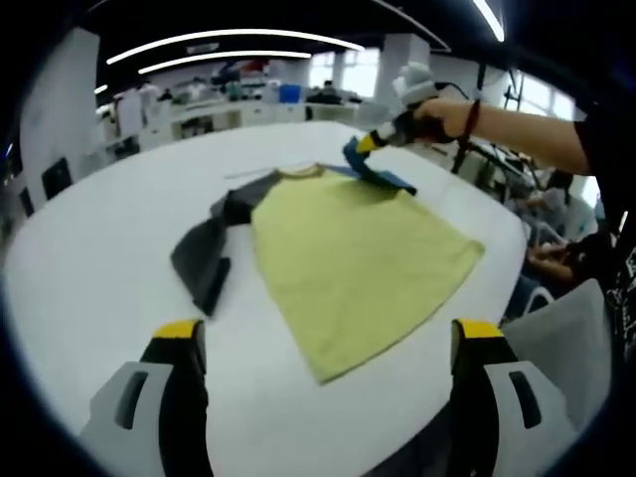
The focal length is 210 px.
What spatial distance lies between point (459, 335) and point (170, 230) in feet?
1.32

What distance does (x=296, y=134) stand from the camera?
82.4cm

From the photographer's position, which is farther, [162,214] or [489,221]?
[489,221]

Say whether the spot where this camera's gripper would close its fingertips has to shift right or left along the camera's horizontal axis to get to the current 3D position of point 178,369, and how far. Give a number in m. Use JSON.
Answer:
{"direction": "left", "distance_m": 0.058}

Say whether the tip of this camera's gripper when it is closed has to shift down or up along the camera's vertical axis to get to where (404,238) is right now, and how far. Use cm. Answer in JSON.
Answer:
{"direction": "up", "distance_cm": 4.1}

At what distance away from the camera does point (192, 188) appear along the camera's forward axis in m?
0.41

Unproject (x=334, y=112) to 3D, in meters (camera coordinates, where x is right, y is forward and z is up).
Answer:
(0.132, 2.937, 1.895)

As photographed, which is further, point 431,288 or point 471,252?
point 471,252

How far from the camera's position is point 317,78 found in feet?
16.32

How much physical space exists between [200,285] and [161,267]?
9.2 centimetres

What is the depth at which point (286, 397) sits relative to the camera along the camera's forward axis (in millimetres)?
144

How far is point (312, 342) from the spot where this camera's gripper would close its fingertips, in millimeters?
89

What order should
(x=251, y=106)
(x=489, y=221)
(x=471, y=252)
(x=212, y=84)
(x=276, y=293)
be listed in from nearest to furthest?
(x=276, y=293), (x=471, y=252), (x=489, y=221), (x=251, y=106), (x=212, y=84)

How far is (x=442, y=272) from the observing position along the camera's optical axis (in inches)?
10.99

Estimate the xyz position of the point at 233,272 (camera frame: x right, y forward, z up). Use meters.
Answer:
(-0.119, 0.249, -0.050)

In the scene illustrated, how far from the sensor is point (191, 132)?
3447mm

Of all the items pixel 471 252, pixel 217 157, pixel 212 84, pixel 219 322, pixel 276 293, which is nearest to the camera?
pixel 219 322

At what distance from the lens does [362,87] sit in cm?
436.5

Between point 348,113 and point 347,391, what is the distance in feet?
10.27

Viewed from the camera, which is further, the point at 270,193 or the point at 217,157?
the point at 217,157

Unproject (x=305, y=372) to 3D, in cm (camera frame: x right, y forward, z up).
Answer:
(-1.9, 16.6, -12.9)

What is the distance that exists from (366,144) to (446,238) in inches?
8.85

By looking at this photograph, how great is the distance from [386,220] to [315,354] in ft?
0.86

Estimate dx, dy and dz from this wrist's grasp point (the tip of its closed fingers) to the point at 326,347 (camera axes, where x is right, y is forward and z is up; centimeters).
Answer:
(0.3, 6.4, -6.2)

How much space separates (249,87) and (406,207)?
19.445 ft

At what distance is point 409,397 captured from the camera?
0.478ft

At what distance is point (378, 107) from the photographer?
227.0cm
